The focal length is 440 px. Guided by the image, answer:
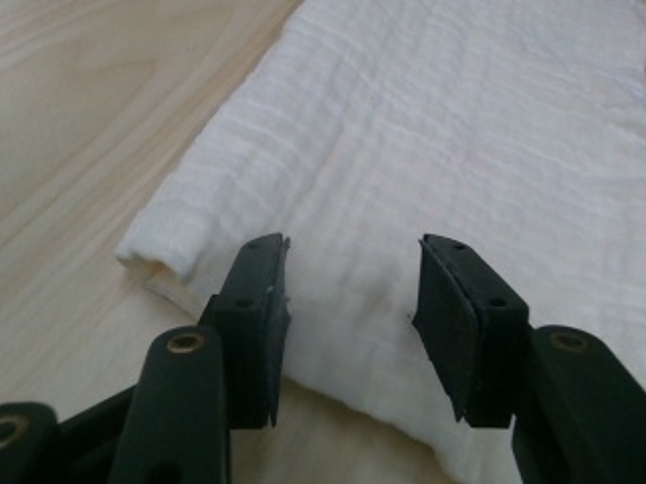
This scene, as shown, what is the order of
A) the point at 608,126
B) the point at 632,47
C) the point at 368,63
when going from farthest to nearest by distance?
the point at 632,47 → the point at 608,126 → the point at 368,63

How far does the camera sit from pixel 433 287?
90 millimetres

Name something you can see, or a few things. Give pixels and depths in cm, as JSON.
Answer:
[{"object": "towel", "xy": [449, 130], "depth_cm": 15.6}]

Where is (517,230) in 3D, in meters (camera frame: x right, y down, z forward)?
(0.064, -0.004, 0.145)

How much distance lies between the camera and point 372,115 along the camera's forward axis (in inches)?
5.87

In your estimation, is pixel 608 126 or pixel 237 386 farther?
pixel 608 126

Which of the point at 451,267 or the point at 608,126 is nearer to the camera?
the point at 451,267

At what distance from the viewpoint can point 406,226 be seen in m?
0.121

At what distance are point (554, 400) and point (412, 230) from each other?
0.217ft

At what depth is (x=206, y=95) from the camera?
142 mm

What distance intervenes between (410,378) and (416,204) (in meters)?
0.057

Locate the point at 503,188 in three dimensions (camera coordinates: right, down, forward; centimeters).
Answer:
(6.2, -1.8, 15.2)

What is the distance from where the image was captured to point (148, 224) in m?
0.106

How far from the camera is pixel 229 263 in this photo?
94 millimetres

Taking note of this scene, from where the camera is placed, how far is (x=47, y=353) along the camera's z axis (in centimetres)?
9.8

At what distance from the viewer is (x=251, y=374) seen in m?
0.070

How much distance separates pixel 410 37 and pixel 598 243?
103mm

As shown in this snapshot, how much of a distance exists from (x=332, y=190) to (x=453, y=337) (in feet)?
0.190
